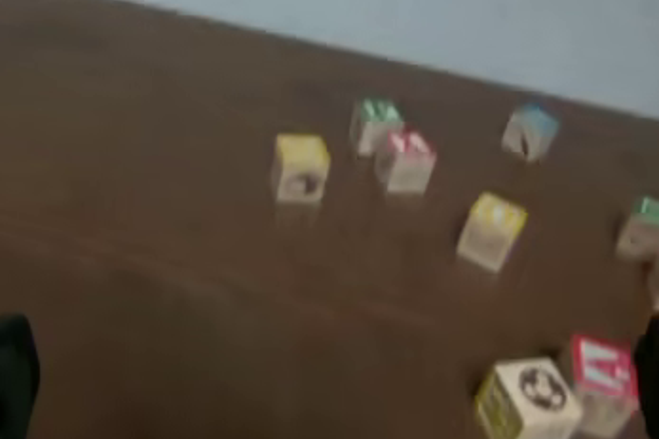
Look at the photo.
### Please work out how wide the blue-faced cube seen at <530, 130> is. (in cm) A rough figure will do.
4 centimeters

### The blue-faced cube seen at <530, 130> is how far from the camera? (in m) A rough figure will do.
0.49 meters

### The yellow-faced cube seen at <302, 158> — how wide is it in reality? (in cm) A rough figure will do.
3 centimeters

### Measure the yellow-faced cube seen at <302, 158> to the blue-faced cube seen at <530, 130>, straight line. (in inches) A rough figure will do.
8 inches

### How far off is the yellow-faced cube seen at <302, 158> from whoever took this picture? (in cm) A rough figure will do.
38 centimeters

